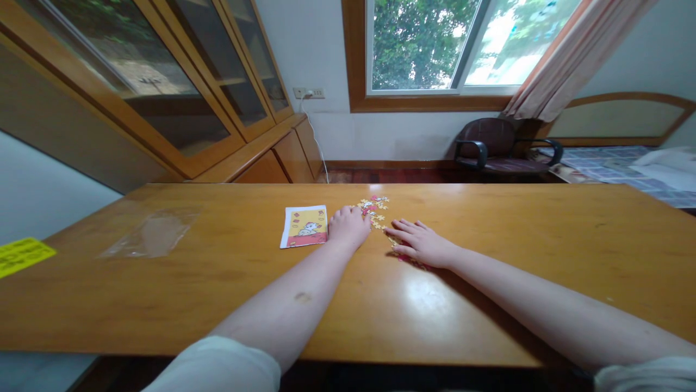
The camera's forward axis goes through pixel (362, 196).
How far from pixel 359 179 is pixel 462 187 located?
1.396m

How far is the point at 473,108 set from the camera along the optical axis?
1.468 meters

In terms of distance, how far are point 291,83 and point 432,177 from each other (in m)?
1.728

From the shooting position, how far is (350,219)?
37.1 centimetres

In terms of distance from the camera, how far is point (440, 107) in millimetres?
1447

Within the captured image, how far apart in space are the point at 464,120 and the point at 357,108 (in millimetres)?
970

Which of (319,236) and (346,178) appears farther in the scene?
(346,178)

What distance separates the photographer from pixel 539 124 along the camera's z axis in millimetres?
1417

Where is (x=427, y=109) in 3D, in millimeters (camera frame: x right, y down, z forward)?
(558, -983, 1452)

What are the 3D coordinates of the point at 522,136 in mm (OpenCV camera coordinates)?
(1411, -684, 1487)

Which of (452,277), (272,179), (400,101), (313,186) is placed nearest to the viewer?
(452,277)

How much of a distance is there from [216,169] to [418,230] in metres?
0.819

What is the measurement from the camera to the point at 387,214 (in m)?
0.467

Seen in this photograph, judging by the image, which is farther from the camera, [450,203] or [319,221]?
[450,203]

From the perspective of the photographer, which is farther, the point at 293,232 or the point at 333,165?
the point at 333,165

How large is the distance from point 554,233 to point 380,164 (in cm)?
162.3

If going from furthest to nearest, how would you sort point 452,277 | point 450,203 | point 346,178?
point 346,178 > point 450,203 > point 452,277

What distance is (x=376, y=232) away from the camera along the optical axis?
1.376 feet

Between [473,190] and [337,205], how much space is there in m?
0.446

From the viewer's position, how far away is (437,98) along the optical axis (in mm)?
1379

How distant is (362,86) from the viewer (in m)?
1.295

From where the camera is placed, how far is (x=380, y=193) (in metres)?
0.537

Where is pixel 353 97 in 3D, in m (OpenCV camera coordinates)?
(-0.069, -1.053, 1.375)
